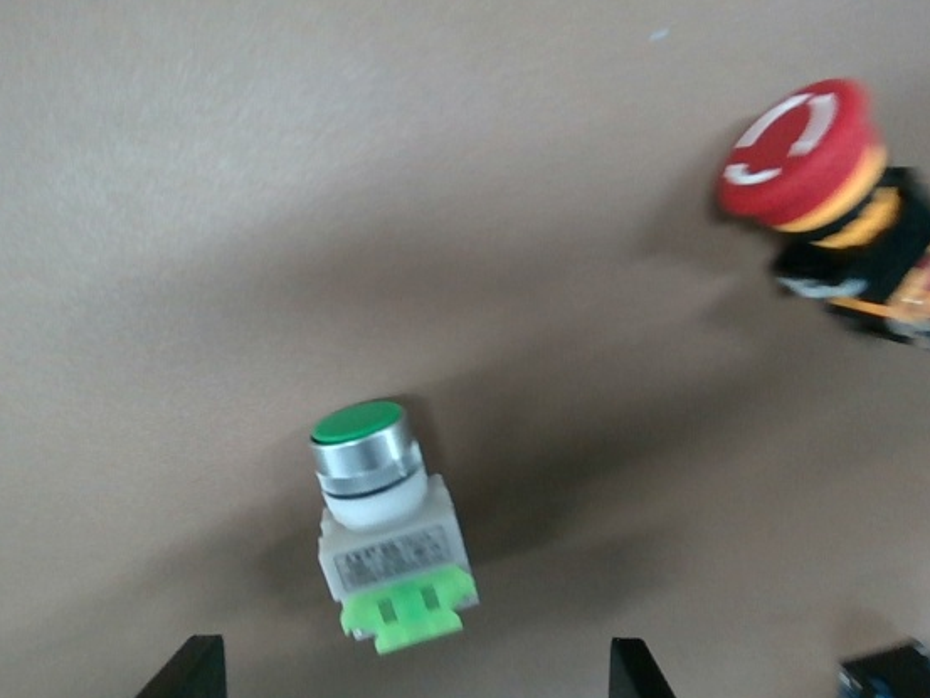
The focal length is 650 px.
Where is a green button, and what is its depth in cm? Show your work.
Pixel: (357, 423)
Endpoints: (313, 436), (400, 407)
Span in the image = sqrt((400 - 313)^2 + (436 - 407)^2) = 92 px
True span ≈ 2.4 cm
Distance = focal length * true span / span in the image = 650 * 2.4 / 92 = 17.0 cm
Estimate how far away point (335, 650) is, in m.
0.21
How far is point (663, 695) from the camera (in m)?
0.12
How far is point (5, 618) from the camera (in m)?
0.18
